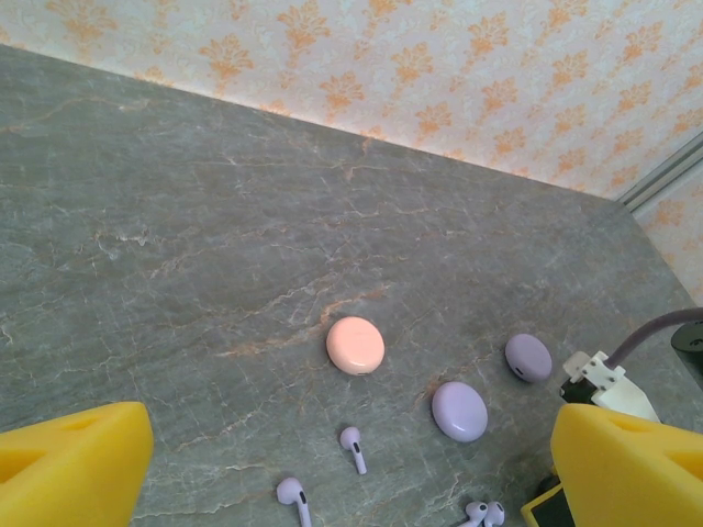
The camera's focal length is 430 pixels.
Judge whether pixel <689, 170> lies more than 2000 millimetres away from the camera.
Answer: No
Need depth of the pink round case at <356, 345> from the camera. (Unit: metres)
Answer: 0.349 metres
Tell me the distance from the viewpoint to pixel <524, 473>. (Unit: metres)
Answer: 0.366 metres
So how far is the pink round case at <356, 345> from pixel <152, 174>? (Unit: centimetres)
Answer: 24.1 centimetres
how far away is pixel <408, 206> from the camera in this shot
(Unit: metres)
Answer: 0.520 metres
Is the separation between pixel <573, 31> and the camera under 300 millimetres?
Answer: No
